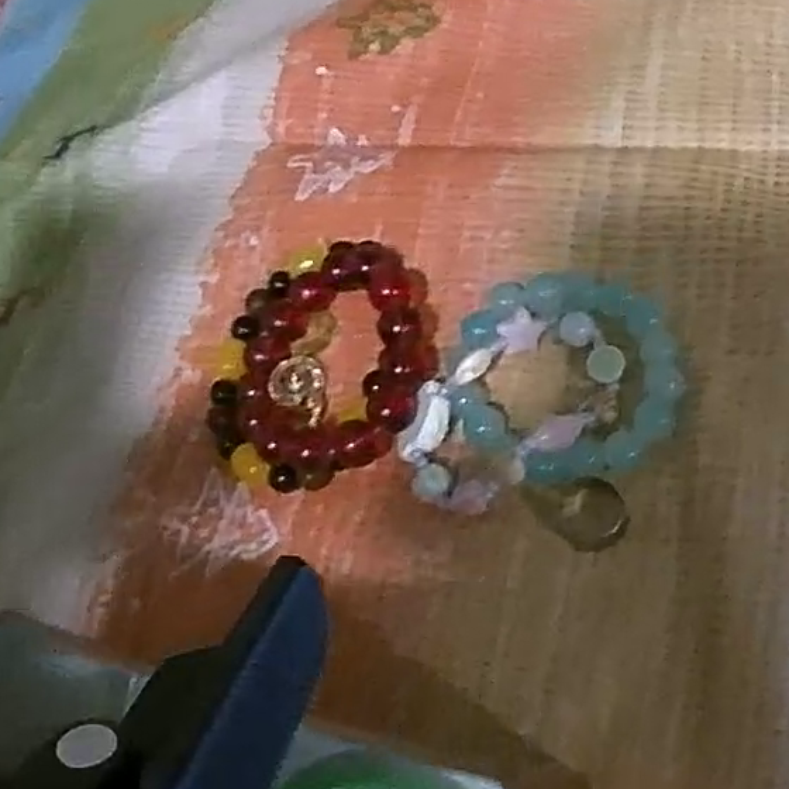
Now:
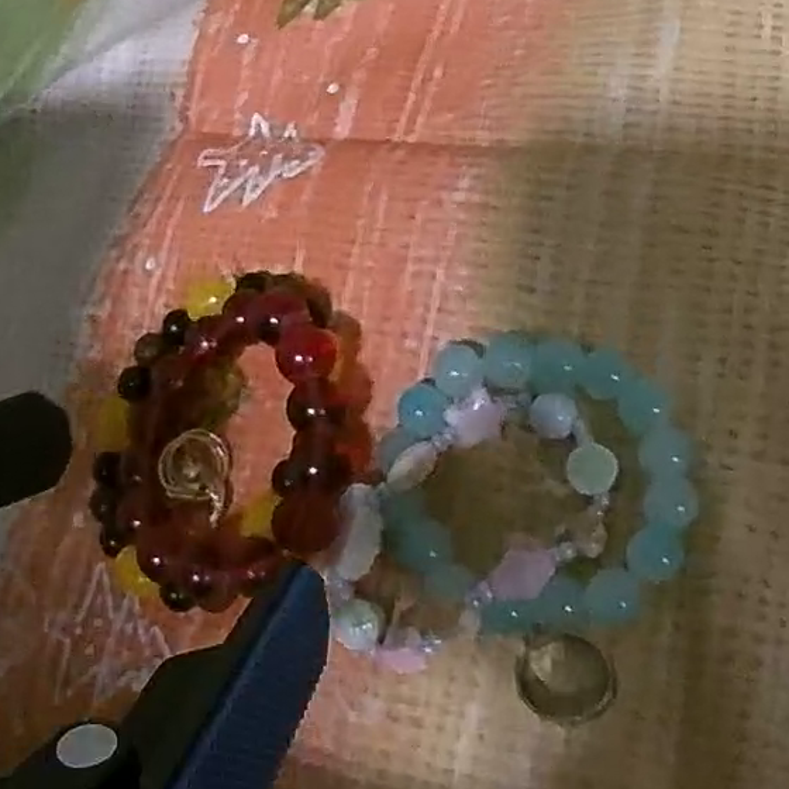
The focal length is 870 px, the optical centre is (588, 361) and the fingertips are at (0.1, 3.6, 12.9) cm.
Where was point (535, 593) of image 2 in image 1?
[566, 450]
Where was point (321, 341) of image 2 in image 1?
[405, 281]
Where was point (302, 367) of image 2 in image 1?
[389, 297]
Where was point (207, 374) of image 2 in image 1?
[306, 316]
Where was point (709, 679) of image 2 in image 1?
[698, 505]
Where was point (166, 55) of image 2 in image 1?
[255, 84]
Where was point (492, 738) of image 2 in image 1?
[535, 563]
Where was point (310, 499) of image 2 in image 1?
[395, 393]
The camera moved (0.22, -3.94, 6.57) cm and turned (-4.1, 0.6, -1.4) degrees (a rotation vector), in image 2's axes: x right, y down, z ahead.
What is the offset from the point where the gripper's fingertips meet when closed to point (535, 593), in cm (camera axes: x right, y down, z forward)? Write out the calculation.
Same point in image 1: (566, 450)
Lens distortion: small
With the camera's turn undone = (566, 450) rotated by (4.1, -0.6, 1.4) degrees = (556, 387)
Shift in y = 387 - 593 = -206 px
Pixels from centre = 387 - 361 = 26 px
Depth = (focal length · move down - pixels from centre · move ahead) / shift = (870 · (-3.94) - 26 · 6.57) / (-206) = (-3427.8 - 170.82) / (-206) = -3598.62 / (-206) = 17.5 cm
Right of the camera = (x - centre x) · depth / focal length = (535 - 588) · 17.5 / 870 = -1.1 cm
Down from the camera = (y - centre y) · depth / focal length = (593 - 361) · 17.5 / 870 = 4.7 cm
Offset = (right, down, depth) - fingertips = (-1.1, 4.7, 17.5) - (0.1, 3.6, 12.9) = (-1.2, 1.1, 4.6) cm
Between the fingers? no
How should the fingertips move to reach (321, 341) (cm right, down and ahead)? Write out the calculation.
Same point in image 1: (405, 281)
Lens distortion: small
With the camera's turn undone = (405, 281) rotated by (4.1, -0.6, 1.4) degrees = (396, 213)
Shift in y = 213 - 341 = -128 px
Pixels from centre = 213 - 361 = -148 px
Depth = (focal length · move down - pixels from centre · move ahead) / shift = (870 · (-3.94) - (-148) · 6.57) / (-128) = (-3427.8 - (-972.36)) / (-128) = -2455.44 / (-128) = 19.2 cm
Right of the camera ≈ -6.1 cm
Down from the camera ≈ -0.4 cm
Offset = (right, down, depth) - fingertips = (-6.1, -0.4, 19.2) - (0.1, 3.6, 12.9) = (-6.2, -4.0, 6.3) cm
Between the fingers? no
